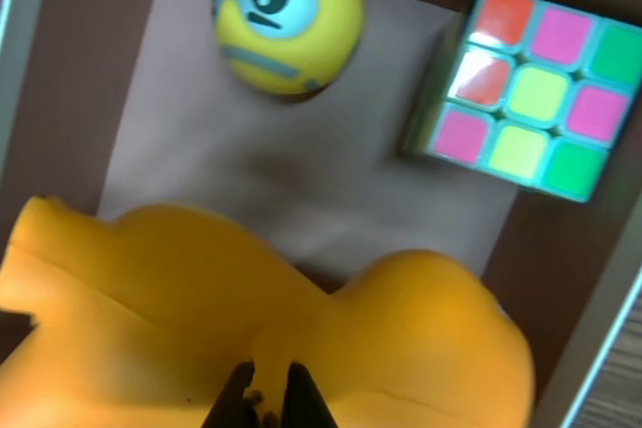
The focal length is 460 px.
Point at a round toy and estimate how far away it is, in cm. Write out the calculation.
Position in the image: (287, 9)
Edges: (216, 30), (360, 30)
Span in the image = 360 - 216 = 144 px
Physical span ≈ 5.2 cm
Depth = focal length * physical span / span in the image = 460 * 5.2 / 144 = 16.6 cm
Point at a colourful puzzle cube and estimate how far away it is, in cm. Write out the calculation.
Position in the image: (551, 61)
Edges: (508, 178), (561, 5)
Span in the image = sqrt((561 - 508)^2 + (178 - 5)^2) = 181 px
Physical span ≈ 5.6 cm
Depth = focal length * physical span / span in the image = 460 * 5.6 / 181 = 14.2 cm
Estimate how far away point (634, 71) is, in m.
0.144
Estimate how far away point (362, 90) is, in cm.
21.0
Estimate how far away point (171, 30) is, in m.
0.217
